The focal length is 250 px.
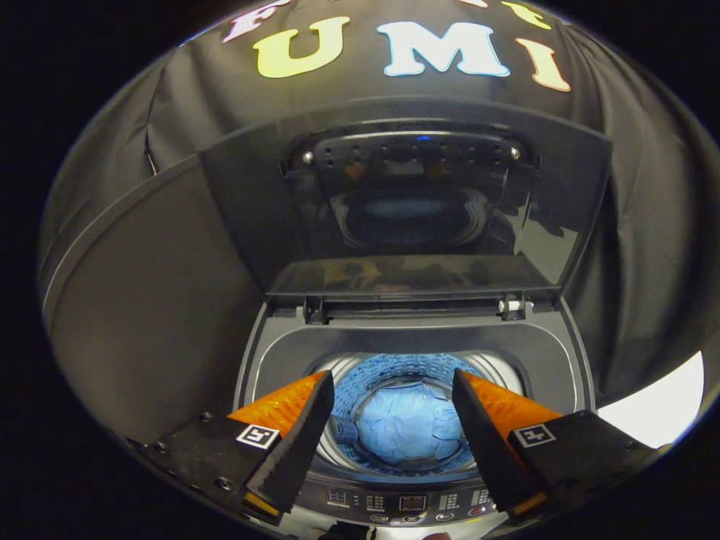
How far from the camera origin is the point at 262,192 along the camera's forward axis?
188 mm

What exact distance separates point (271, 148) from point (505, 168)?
6.80 inches

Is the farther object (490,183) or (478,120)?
(490,183)

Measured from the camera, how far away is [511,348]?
23.2 centimetres

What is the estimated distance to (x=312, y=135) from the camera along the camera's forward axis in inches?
5.79

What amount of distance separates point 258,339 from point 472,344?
258mm

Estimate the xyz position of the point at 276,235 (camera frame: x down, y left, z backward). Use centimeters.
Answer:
(-3.7, 7.9, -22.0)

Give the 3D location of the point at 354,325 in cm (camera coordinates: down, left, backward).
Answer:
(6.9, 0.7, -26.3)

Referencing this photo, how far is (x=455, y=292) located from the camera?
0.237 metres

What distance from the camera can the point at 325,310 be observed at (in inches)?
11.05

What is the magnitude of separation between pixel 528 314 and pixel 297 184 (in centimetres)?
26.6

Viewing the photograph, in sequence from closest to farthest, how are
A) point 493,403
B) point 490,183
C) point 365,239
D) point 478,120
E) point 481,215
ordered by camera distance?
point 493,403
point 478,120
point 490,183
point 481,215
point 365,239

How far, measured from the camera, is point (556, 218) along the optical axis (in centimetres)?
15.8

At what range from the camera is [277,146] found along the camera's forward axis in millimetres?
156

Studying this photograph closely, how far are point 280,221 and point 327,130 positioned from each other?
0.100 metres

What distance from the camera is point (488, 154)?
0.133m

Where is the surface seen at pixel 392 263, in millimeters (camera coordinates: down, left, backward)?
(-7, -30, -225)

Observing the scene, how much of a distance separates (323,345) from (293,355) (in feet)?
0.142

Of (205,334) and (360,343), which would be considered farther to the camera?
(360,343)

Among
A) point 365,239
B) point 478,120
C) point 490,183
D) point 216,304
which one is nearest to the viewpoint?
point 478,120

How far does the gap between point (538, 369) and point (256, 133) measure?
37.4cm

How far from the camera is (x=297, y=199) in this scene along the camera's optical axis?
190mm

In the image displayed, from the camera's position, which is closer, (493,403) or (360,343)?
(493,403)
